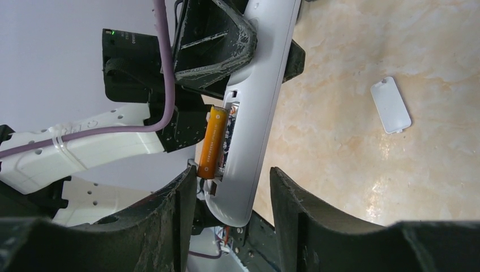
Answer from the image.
Measured from the fingertips, the orange battery near (219, 113) is 3.6 centimetres away.
Measured from the camera, the dark battery near (234, 109) is 13.5 centimetres away.
